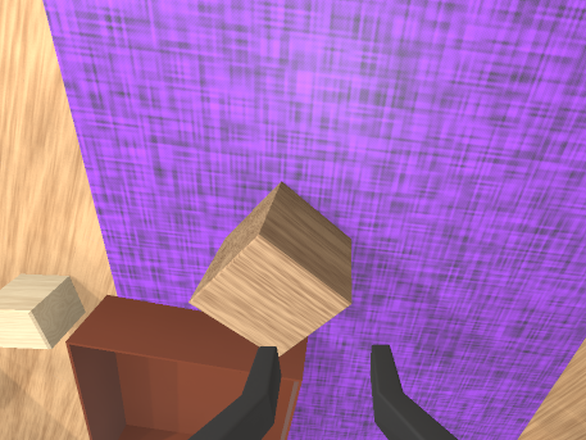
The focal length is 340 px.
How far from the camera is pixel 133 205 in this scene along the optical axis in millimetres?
226

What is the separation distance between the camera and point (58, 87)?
19.5 centimetres

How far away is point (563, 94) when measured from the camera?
0.151 meters

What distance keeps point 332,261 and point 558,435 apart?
31.0 cm

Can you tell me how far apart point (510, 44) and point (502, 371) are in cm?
24.4

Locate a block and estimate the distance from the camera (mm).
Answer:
(32, 311), 241 mm

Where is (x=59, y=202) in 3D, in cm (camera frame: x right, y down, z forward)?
(-14.5, -1.3, 23.6)

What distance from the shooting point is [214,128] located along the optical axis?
7.52 inches

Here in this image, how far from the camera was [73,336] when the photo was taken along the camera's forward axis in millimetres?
241

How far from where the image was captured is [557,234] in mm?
191

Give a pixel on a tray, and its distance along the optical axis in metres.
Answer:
(167,393), 0.323 metres

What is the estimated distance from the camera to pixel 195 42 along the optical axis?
16.9cm

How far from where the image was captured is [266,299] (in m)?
0.172

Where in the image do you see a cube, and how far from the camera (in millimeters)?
(278, 273), 162 millimeters

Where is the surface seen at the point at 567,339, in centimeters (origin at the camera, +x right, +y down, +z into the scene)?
(20.5, 8.9, 23.3)
